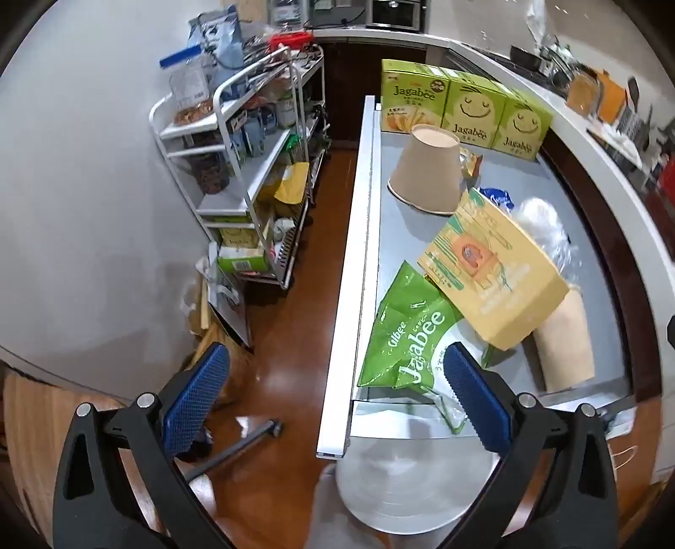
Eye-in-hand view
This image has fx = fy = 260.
Operator: If I'm looking through this camera, how far away is the surface at (436, 170)? Measure in m.
Robot: 0.236 meters
Operator: How far is the surface at (476, 144) from me, looking through this camera? Measure in m.
Robot: 0.369 meters
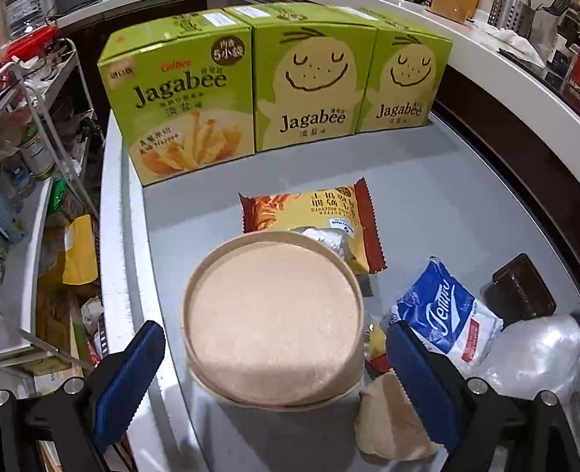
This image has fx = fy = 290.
Operator: If I'm looking through this camera, how far away is the surface at (301, 103)? Measure in m.
Robot: 0.225 meters
Operator: How far is the surface at (412, 169) from me, looking through this camera? Measure in m.
Robot: 0.256 meters
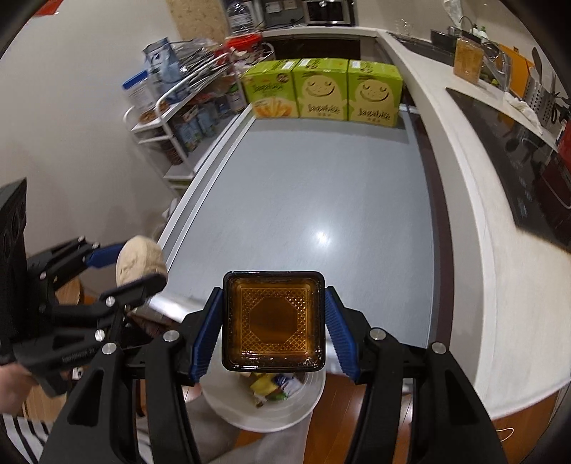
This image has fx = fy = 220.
Operator: If I'm looking through this camera, how far away is the surface at (286, 197)? Measure in m.
Robot: 0.314 meters
Operator: How far is the surface at (446, 280) from me, looking through this camera? Measure in m.
Robot: 0.205 meters
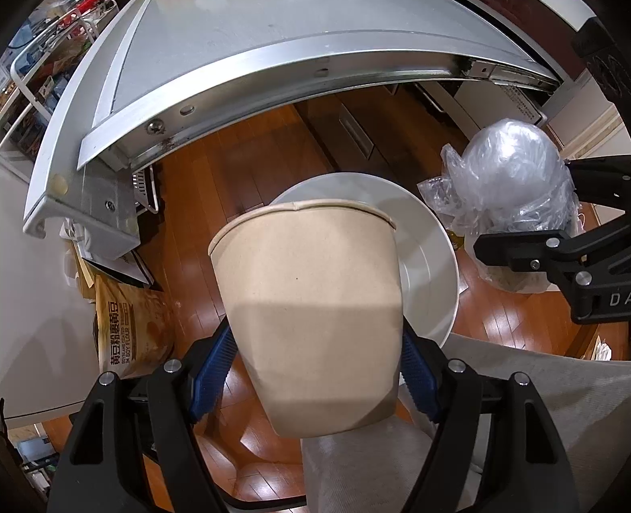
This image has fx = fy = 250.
Operator: If I'm looking through this camera, how far away is the surface at (105, 239)? Measure in m.
Robot: 0.072 meters
Operator: How far is the surface at (324, 134) from me, looking through this camera? Measure in m.
Robot: 0.775 meters
